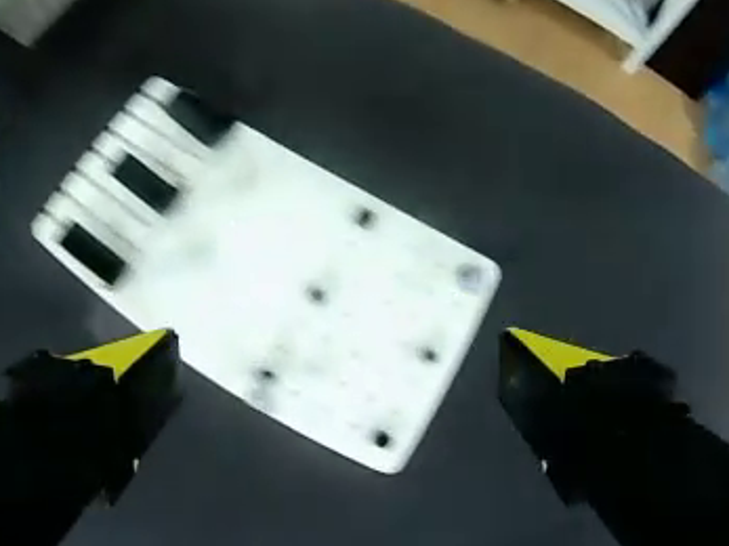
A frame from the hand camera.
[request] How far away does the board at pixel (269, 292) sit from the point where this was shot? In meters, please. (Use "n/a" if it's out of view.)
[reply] That's 0.277 metres.
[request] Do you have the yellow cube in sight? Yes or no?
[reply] No
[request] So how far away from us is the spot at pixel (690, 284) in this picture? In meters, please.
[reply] Around 0.324 metres.
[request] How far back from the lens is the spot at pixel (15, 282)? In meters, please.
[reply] Its depth is about 0.254 metres.
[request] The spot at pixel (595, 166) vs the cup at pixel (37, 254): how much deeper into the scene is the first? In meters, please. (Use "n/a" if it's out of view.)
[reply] n/a
